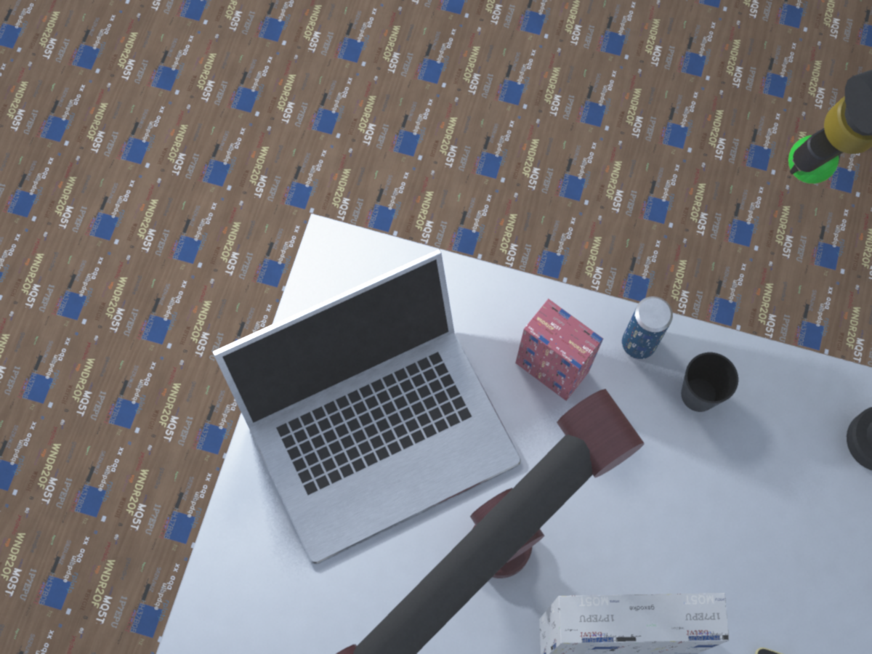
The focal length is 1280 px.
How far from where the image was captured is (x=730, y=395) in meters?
1.80

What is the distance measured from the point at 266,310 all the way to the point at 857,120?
4.609 feet

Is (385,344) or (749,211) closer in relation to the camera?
(385,344)

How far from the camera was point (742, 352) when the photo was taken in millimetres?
1917

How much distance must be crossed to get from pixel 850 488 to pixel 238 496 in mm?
884

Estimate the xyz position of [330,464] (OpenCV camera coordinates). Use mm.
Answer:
(-151, 198, 1838)

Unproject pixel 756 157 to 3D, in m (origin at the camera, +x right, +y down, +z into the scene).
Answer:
(0.693, -0.367, 2.762)

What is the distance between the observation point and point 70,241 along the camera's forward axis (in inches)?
105.25

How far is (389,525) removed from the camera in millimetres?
1812

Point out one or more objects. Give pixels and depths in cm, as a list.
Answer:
- laptop (368, 408): 186.7 cm
- can (647, 327): 178.7 cm

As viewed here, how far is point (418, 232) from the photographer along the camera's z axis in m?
2.69

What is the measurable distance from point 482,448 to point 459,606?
473mm

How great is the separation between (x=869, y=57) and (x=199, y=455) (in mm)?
1700

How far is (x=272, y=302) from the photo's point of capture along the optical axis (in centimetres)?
263.6

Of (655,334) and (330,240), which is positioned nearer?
(655,334)

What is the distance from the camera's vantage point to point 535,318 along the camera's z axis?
5.777ft

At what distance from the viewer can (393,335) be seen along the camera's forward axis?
1839 millimetres

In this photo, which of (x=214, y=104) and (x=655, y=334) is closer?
(x=655, y=334)
